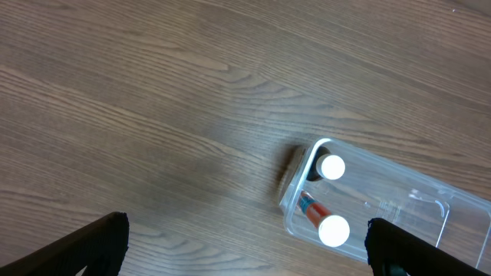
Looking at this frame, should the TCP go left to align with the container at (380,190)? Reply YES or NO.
NO
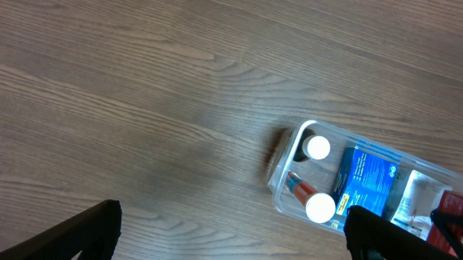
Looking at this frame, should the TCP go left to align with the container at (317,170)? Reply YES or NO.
NO
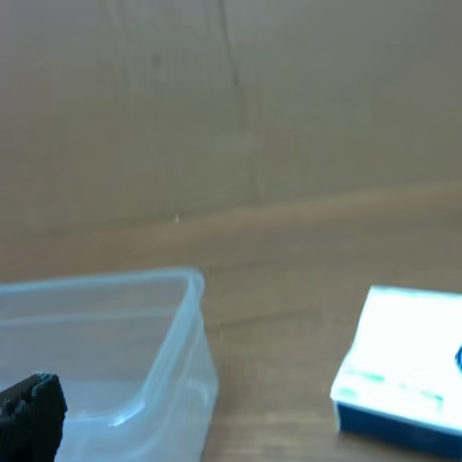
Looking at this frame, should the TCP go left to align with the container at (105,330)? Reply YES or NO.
YES
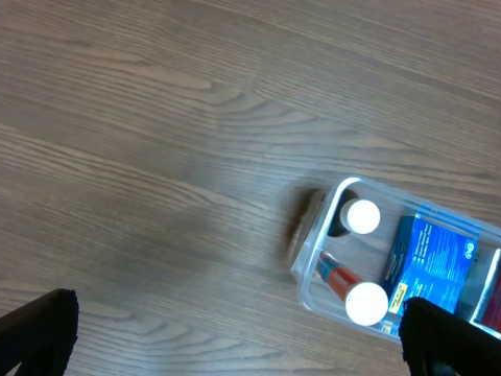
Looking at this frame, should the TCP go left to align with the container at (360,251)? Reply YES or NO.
NO
